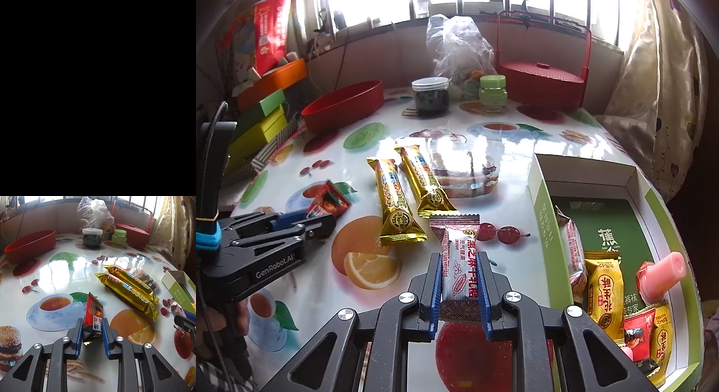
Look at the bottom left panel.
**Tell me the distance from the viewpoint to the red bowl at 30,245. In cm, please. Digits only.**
19.4

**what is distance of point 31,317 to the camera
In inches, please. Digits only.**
4.7

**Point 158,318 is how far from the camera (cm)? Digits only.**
14.5

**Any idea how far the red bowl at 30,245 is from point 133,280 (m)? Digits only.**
0.285

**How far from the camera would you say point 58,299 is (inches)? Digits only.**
5.8

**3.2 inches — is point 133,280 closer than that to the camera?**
No.

